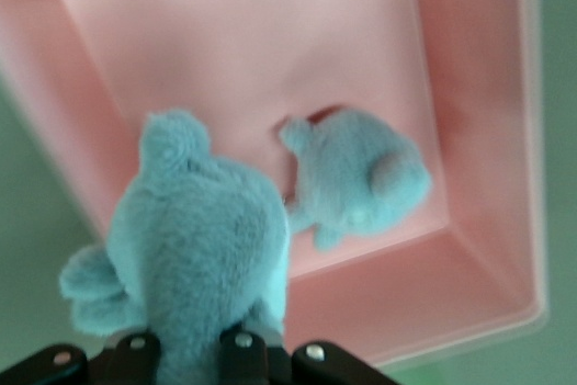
To grasp the plush toy seen at (363, 177), the gripper must open about 8.6 centimetres.
The actual distance between the plush toy seen at (363, 177) and the pink bin seen at (246, 7) is close to 13.2 centimetres.
The distance between the lens and the pink bin seen at (246, 7) is 27.7 centimetres.
The plush toy seen at (363, 177) appears at a camera distance of 25.9 centimetres.
